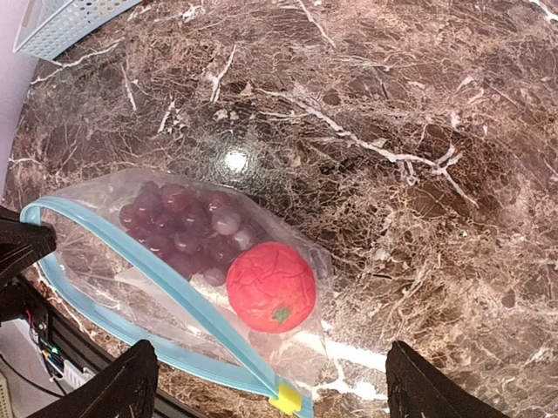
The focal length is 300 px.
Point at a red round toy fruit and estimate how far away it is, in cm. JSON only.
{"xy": [270, 280], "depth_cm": 19.3}
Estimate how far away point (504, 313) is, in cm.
20.1
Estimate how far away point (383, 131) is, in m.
0.242
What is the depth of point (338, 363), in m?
0.246
